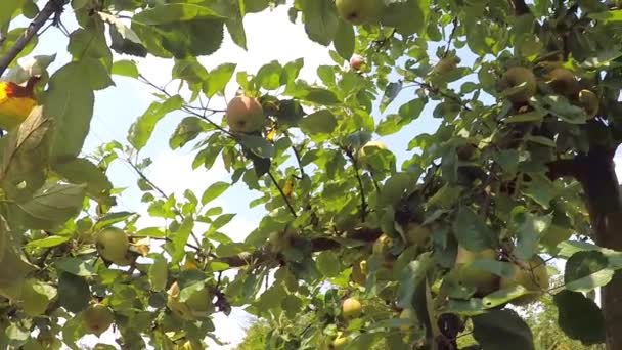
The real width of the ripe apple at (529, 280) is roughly 7 centimeters.
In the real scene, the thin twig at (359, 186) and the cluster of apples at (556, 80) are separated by 38 centimeters, point to point.
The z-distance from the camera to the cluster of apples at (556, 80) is 164 centimeters.
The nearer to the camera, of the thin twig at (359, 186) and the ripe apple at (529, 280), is the ripe apple.
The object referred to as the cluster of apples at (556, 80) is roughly 16 centimeters long.
